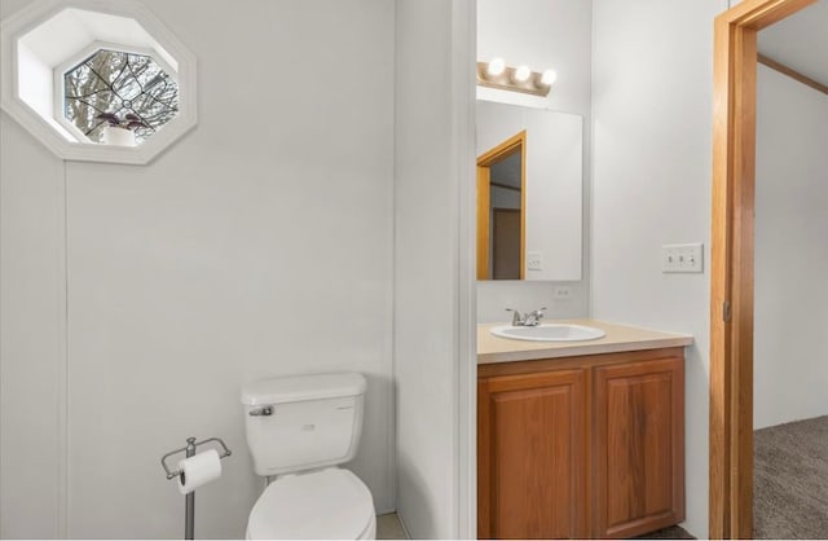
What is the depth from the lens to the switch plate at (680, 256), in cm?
168.4
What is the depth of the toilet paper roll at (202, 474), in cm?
125.0
